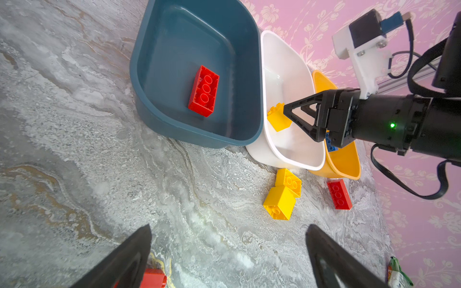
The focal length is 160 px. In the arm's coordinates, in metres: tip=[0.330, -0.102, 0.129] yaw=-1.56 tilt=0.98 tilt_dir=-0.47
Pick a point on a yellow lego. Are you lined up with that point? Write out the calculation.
Yellow lego: at (281, 122)
Where the gripper would land, going straight down: (167, 221)
Error right in the image ≈ 0.194 m
Error up in the image ≈ 0.161 m
Image right, in the arm's axes = (cos(yaw), sin(yaw)) = (cos(-1.56), sin(-1.56)) = (0.011, -1.000)
Image up, in the arm's axes = (-sin(yaw), cos(yaw)) = (1.000, 0.011)
Move = error right × image right + error up × image up = 0.194 × (0.011, -1.000) + 0.161 × (1.000, 0.011) = (0.163, -0.192) m
Goal = tip + move = (0.330, -0.102) + (0.163, -0.192) = (0.493, -0.294) m
Distance to move = √(0.163² + (-0.192)²) = 0.252 m
Lined up (within 0.02 m)? 0.252 ≥ 0.02, so no
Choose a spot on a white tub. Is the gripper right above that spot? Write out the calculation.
White tub: at (290, 151)
Where the gripper would land, going straight down: (167, 221)
Error right in the image ≈ 0.241 m
Error up in the image ≈ 0.117 m
Image right, in the arm's axes = (cos(yaw), sin(yaw)) = (cos(-1.56), sin(-1.56)) = (0.011, -1.000)
Image up, in the arm's axes = (-sin(yaw), cos(yaw)) = (1.000, 0.011)
Move = error right × image right + error up × image up = 0.241 × (0.011, -1.000) + 0.117 × (1.000, 0.011) = (0.120, -0.240) m
Goal = tip + move = (0.330, -0.102) + (0.120, -0.240) = (0.450, -0.342) m
Distance to move = √(0.120² + (-0.240)²) = 0.268 m
Lined up (within 0.02 m)? 0.268 ≥ 0.02, so no
